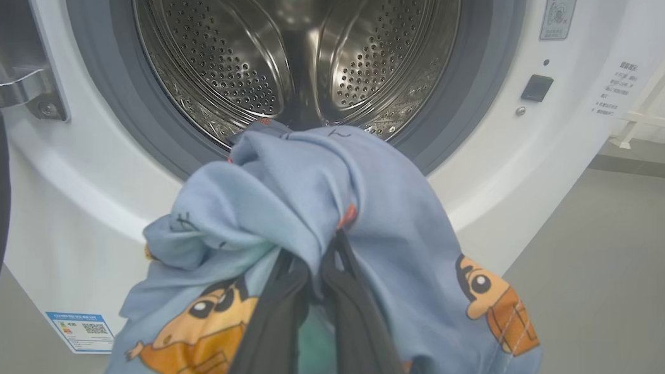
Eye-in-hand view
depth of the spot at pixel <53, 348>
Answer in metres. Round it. approximately 0.42 metres
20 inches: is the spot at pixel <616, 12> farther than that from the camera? no
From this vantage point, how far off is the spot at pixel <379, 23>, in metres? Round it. approximately 0.50 metres
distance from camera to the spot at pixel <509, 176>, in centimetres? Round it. approximately 31 centimetres
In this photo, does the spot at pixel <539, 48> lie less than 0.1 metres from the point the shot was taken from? no
